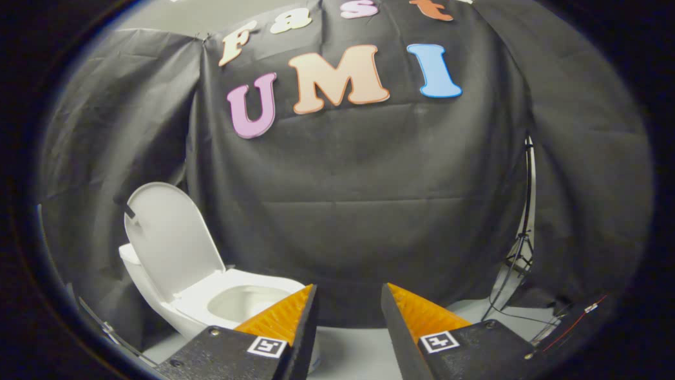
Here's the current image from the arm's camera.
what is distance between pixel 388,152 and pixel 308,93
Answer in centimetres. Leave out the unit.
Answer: 40.7
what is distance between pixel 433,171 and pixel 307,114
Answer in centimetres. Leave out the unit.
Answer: 50.4
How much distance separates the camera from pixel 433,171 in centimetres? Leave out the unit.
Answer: 61.7
